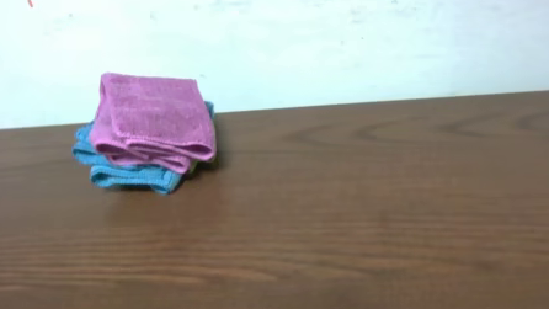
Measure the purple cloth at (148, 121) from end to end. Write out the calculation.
Actual size ≈ 12.1 cm
Edge pixels: (96, 116), (213, 129)
Size in the image = √((213 - 96)² + (129 - 116)²) = 118 px
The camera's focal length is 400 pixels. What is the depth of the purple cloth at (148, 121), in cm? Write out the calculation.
Depth = focal length × actual size / size in the image = 400 × 12.1 / 118 = 41.0 cm
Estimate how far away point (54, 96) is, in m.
0.646
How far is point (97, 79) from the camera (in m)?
0.628
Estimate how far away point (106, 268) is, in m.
0.360
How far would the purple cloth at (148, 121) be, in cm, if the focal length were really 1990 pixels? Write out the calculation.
Depth = focal length × actual size / size in the image = 1990 × 12.1 / 118 = 204.1 cm
